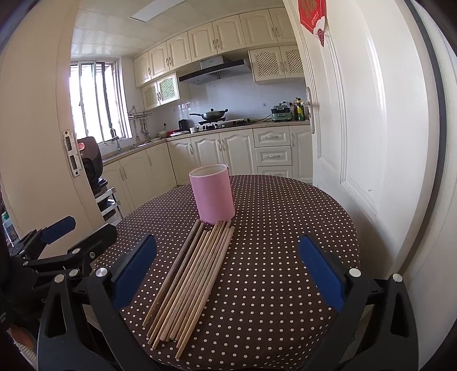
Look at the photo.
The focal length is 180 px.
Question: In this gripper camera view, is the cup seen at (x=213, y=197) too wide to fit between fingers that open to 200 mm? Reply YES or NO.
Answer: NO

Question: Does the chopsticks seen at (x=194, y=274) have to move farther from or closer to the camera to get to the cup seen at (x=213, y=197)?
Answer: farther

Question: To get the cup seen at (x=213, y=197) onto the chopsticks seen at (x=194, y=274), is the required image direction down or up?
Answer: down

